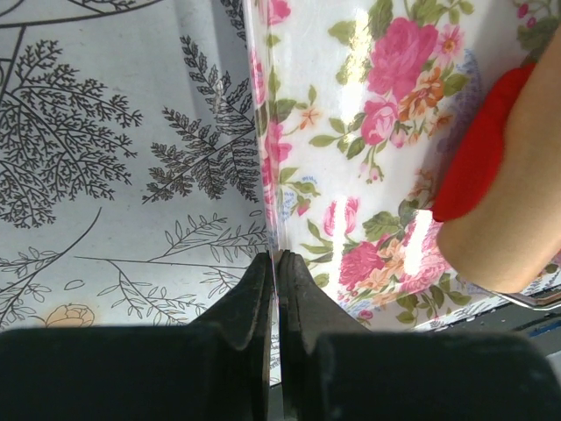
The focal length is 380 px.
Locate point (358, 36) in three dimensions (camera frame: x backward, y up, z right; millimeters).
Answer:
(-115, 53, 24)

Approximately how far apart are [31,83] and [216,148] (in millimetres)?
53

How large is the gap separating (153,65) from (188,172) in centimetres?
3.6

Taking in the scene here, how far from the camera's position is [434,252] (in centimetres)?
18.8

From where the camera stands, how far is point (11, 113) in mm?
100

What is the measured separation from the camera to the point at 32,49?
9.4 cm

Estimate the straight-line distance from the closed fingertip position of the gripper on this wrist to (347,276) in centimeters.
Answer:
4.3

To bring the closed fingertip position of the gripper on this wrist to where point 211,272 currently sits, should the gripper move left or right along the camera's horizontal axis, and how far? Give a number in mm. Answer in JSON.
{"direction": "left", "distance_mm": 29}

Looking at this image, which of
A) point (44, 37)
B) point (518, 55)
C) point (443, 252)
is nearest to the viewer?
point (44, 37)

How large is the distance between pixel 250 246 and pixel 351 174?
50 mm

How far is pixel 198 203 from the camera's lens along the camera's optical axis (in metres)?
0.135

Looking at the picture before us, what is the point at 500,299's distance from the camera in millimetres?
265

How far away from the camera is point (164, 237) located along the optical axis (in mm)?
139

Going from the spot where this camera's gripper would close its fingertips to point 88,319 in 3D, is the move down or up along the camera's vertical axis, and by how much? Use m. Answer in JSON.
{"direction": "down", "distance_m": 0.023}

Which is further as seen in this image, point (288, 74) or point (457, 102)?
point (457, 102)

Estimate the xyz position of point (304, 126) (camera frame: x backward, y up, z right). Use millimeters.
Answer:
(-126, 28, 8)

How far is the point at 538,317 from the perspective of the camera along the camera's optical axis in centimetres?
30.8

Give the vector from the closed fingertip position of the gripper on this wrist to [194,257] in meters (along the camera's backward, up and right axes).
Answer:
(0.000, 0.002, -0.034)

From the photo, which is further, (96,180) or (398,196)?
(398,196)

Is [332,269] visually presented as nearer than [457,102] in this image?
No

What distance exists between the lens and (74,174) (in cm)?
11.5

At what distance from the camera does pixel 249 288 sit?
0.100m

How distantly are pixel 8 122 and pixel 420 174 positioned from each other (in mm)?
142

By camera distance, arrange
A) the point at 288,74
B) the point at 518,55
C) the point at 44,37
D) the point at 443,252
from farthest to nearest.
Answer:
the point at 443,252, the point at 518,55, the point at 288,74, the point at 44,37

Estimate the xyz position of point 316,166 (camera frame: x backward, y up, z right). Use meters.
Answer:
(-0.136, 0.016, 0.013)

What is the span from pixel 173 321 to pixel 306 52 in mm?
124

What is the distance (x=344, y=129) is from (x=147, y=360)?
11.3 cm
